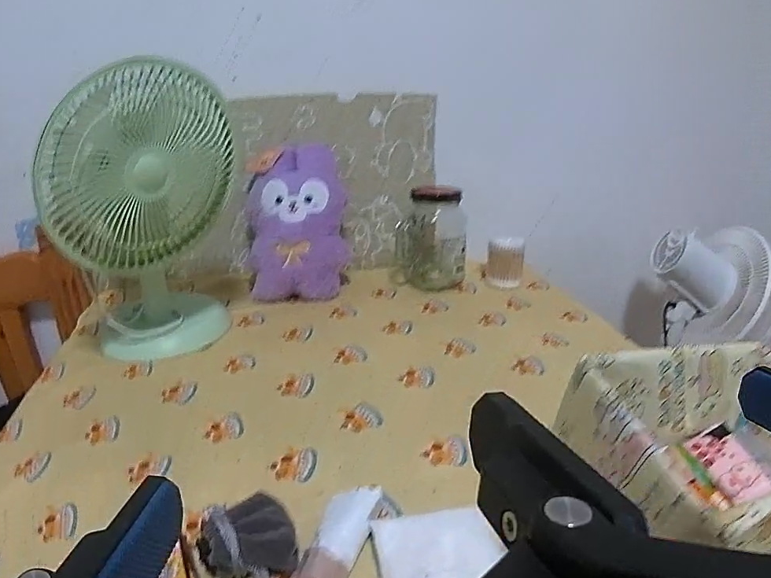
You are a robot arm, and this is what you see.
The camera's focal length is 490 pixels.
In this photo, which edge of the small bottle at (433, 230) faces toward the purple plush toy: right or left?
left
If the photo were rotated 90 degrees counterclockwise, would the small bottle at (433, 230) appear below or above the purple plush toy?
above
